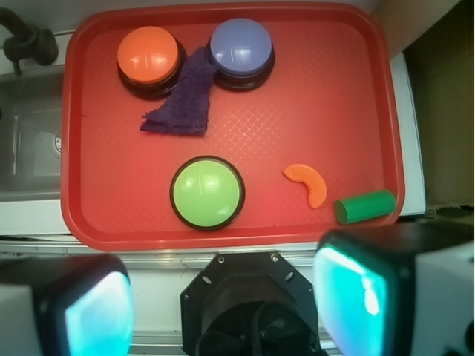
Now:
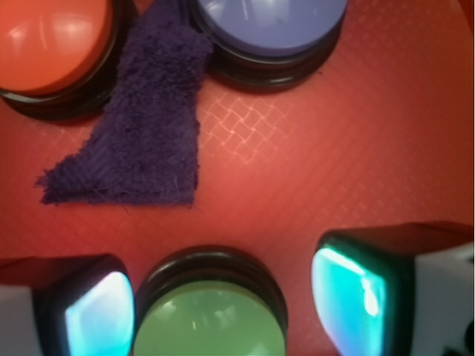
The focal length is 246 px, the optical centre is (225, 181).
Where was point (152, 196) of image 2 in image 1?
[187, 130]
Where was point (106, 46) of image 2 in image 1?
[175, 67]
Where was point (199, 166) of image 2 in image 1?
[208, 120]
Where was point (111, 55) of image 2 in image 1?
[177, 71]
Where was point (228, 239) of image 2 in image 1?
[219, 154]
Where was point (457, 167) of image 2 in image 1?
[338, 129]
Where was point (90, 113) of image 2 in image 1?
[163, 95]
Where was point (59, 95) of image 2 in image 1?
[154, 84]
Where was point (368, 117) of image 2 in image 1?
[287, 104]
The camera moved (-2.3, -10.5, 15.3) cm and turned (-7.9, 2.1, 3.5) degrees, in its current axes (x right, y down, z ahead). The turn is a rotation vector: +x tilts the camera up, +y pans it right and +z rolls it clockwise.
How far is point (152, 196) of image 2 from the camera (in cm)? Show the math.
Match in image 1: (187, 130)
Lens distortion: small
With the camera's turn undone = (187, 130) rotated by (7.9, -2.1, -3.5) degrees = (172, 96)
Parallax in y = 96 - 196 = -100 px
Pixels from centre = 96 - 181 = -85 px
Depth = (focal length × move down - pixels from centre × move ahead) / parallax = (246 × (-10.5) - (-85) × 15.3) / (-100) = (-2583 - (-1300.5)) / (-100) = -1282.5 / (-100) = 12.8 cm
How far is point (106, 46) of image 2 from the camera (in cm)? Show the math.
Match in image 1: (175, 67)
Lens distortion: too large to triangulate
Depth ≈ 10.7 cm
